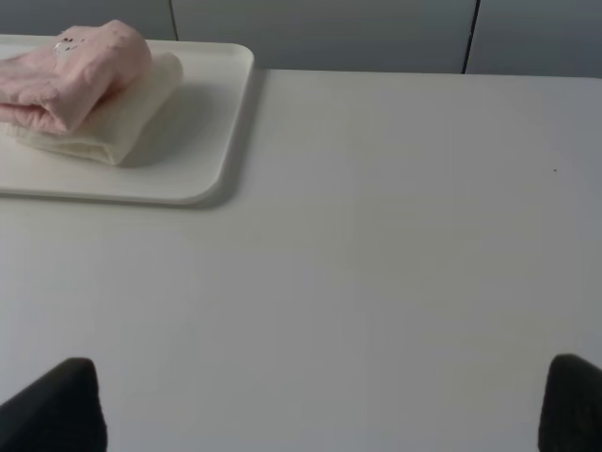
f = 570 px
Query: How far back from the lens is the spot at pixel (18,228)?
Result: approx. 49.2 cm
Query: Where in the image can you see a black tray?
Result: I'd need a view that shows the black tray, and this one doesn't.
Query: Compare the depth of the spot at pixel (137,208) and the spot at pixel (161,426); which is closer to the camera?
Result: the spot at pixel (161,426)
Query: Does this frame include the tray? Reply YES or NO.
Result: YES
